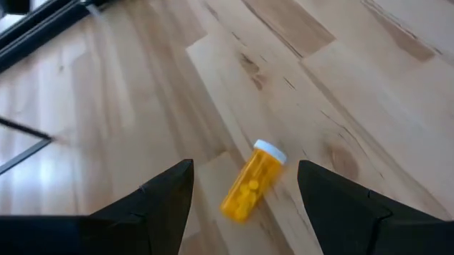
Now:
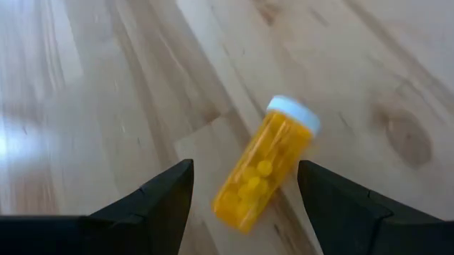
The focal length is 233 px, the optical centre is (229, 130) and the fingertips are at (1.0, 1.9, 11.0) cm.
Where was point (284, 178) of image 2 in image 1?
[265, 191]
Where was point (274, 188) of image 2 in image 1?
[258, 196]
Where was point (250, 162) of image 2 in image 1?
[243, 179]
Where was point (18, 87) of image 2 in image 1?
[89, 130]
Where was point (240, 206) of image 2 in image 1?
[238, 209]
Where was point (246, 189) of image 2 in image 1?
[241, 198]
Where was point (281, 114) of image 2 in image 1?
[262, 150]
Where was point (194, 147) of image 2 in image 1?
[209, 171]
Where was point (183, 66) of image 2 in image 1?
[202, 117]
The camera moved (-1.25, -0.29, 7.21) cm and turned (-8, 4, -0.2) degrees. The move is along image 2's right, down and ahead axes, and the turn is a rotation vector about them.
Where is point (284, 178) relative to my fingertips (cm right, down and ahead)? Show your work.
Match in image 1: (265, 191)
Lens distortion: small
Corrected for the turn = (265, 191) rotated by (8, -4, 0.2) degrees = (248, 157)
Disparity in x = 248 - 284 = -36 px
Pixels from centre = 248 - 229 = 19 px
Depth = (focal length * move right - pixels from centre * move ahead) / disparity = (233 * (-1.25) - 19 * 7.21) / (-36) = (-291.25 - 136.99) / (-36) = -428.24 / (-36) = 11.9 cm
Right of the camera = (x - centre x) * depth / focal length = (284 - 229) * 11.9 / 233 = 2.8 cm
Down from the camera = (y - centre y) * depth / focal length = (178 - 130) * 11.9 / 233 = 2.5 cm
Offset = (right, down, depth) - fingertips = (2.8, 2.5, 11.9) - (1.0, 1.9, 11.0) = (1.8, 0.6, 0.9) cm
If I closed now, would that point be between the fingertips? maybe
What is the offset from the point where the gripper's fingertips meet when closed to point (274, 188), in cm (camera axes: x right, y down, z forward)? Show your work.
Match in image 1: (258, 196)
Lens distortion: small
Corrected for the turn = (258, 196) rotated by (8, -4, 0.2) degrees = (241, 162)
Disparity in x = 241 - 274 = -33 px
Pixels from centre = 241 - 229 = 12 px
Depth = (focal length * move right - pixels from centre * move ahead) / disparity = (233 * (-1.25) - 12 * 7.21) / (-33) = (-291.25 - 86.52) / (-33) = -377.77 / (-33) = 11.4 cm
Right of the camera = (x - centre x) * depth / focal length = (274 - 229) * 11.4 / 233 = 2.2 cm
Down from the camera = (y - centre y) * depth / focal length = (188 - 130) * 11.4 / 233 = 2.8 cm
Offset = (right, down, depth) - fingertips = (2.2, 2.8, 11.4) - (1.0, 1.9, 11.0) = (1.2, 0.9, 0.4) cm
If I closed now, would that point be between the fingertips? maybe
